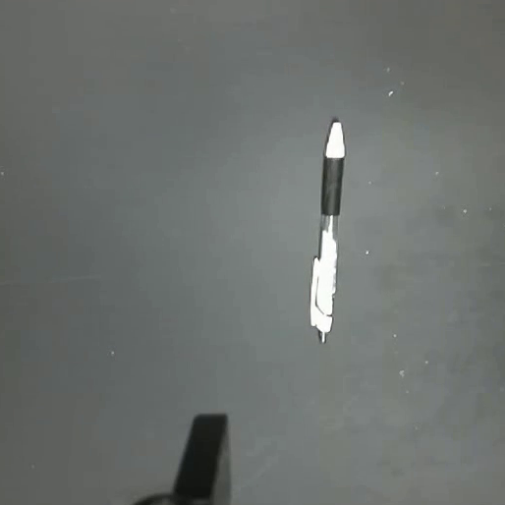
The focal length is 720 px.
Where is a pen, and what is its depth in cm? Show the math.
Position in the image: (333, 153)
Endpoints: (319, 340), (334, 119)
Span in the image = √((334 - 319)² + (340 - 119)²) = 222 px
Real span ≈ 14.0 cm
Depth = focal length × real span / span in the image = 720 × 14.0 / 222 = 45.4 cm
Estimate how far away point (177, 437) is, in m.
0.513
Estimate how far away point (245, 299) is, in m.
0.472
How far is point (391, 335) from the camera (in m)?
0.484
